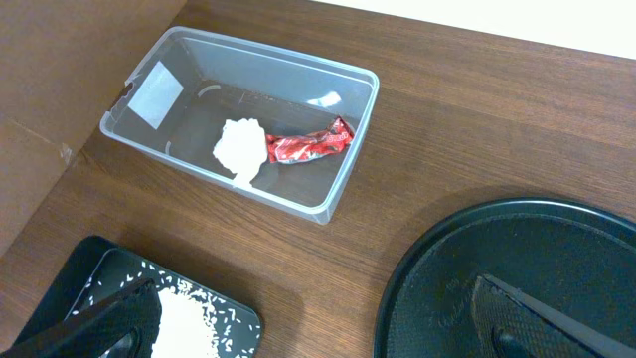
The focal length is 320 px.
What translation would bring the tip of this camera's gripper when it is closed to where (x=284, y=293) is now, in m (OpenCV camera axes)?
(-0.041, 0.104, 0.295)

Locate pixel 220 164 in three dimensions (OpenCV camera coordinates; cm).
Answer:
(-14.4, -2.3, 46.9)

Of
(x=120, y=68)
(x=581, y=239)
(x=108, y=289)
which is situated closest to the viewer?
(x=581, y=239)

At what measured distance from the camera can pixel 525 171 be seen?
411 mm

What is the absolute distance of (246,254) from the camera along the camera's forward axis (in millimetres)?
414

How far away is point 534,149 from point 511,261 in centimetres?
15.6

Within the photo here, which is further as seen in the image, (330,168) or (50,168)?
(50,168)

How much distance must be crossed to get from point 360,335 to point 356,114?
0.280 m

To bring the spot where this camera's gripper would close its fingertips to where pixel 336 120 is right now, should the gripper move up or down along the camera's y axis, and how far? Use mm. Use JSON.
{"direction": "up", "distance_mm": 115}

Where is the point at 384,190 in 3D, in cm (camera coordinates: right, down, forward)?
(8.5, 1.4, 42.6)

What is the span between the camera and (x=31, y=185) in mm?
467

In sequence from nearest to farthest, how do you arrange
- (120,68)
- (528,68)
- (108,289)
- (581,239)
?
1. (581,239)
2. (108,289)
3. (528,68)
4. (120,68)

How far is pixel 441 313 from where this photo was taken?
35.6 cm

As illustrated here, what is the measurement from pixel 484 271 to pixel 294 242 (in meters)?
0.227

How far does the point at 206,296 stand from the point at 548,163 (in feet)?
1.524

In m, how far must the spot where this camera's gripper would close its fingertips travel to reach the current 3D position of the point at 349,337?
0.305

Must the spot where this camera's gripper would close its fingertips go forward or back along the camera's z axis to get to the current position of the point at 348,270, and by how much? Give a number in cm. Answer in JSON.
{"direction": "forward", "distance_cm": 29.6}

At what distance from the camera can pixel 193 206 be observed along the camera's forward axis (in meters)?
0.451

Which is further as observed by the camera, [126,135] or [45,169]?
[45,169]

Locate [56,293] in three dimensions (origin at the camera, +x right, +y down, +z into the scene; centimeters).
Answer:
(-32.5, 14.0, 39.4)

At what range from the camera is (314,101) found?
1.546 ft

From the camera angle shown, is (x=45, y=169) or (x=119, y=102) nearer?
(x=119, y=102)

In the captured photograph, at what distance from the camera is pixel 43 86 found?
44.4cm

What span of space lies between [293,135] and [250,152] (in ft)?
0.224

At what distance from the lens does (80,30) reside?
0.469m

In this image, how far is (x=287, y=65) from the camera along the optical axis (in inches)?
16.81

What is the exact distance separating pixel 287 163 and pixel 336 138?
0.257 feet
